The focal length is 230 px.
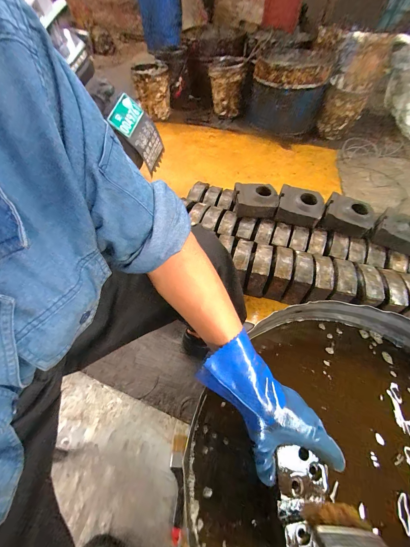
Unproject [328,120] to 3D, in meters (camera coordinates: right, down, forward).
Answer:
(0.976, -1.205, 1.800)

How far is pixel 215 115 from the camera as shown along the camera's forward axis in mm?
2244

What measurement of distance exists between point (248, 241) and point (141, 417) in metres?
0.735

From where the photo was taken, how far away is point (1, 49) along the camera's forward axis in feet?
0.483

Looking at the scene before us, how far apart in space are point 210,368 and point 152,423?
0.511 m

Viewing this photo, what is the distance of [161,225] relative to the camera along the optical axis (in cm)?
28.0

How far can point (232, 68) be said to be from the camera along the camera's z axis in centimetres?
185.2

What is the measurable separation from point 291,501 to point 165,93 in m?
2.659

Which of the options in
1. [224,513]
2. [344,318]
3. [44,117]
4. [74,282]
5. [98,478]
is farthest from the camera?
[98,478]

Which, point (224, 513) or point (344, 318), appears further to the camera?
point (344, 318)

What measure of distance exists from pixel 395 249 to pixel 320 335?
2.140ft

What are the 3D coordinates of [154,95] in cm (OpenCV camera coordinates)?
(-45.6, -162.5, 211.1)

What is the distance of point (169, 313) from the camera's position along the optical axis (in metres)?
0.433

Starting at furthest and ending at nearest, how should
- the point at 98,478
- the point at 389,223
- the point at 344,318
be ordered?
the point at 389,223
the point at 98,478
the point at 344,318

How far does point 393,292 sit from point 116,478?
1.043 m

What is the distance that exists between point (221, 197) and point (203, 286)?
92.2 cm

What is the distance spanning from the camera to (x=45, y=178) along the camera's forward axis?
0.193m

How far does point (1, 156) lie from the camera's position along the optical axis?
17.2cm

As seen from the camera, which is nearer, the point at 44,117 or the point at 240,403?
the point at 44,117

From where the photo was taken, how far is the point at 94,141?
20.9 cm

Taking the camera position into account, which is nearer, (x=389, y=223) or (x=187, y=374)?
(x=187, y=374)

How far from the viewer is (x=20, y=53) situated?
0.154 m

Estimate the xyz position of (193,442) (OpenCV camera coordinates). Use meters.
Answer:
(-0.022, 0.314, 0.421)
